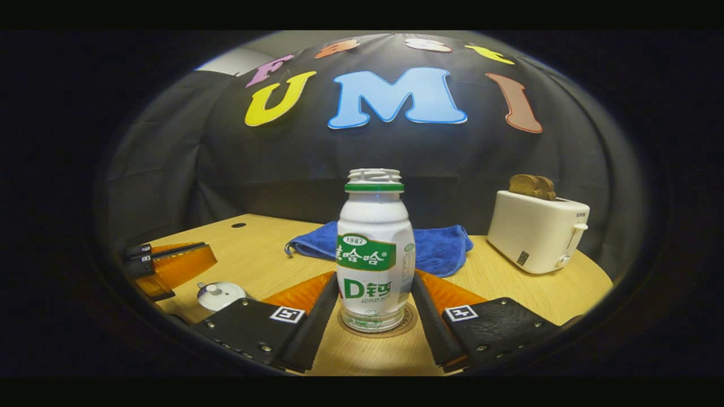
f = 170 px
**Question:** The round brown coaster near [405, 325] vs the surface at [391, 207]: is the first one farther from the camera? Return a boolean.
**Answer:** true

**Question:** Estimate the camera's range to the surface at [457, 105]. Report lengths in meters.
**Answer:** about 0.269 m

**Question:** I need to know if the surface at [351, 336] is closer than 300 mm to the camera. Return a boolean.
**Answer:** true

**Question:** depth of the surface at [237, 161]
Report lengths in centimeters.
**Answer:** about 47.4 cm

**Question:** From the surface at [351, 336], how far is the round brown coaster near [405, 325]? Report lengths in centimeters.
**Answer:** about 5.9 cm

